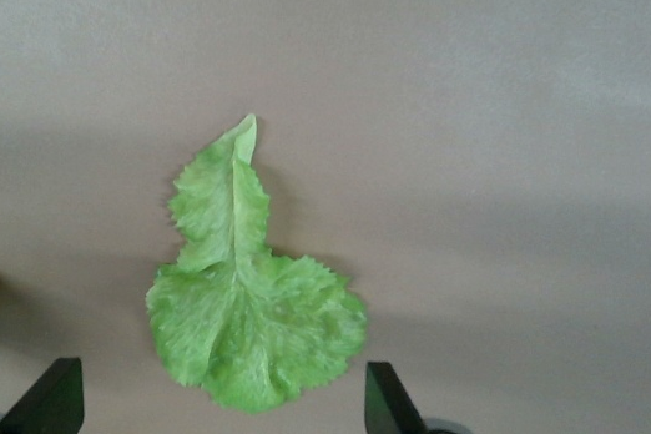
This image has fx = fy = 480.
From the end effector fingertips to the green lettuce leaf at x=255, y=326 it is 4.5 in.
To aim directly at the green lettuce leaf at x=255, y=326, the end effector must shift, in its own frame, down.
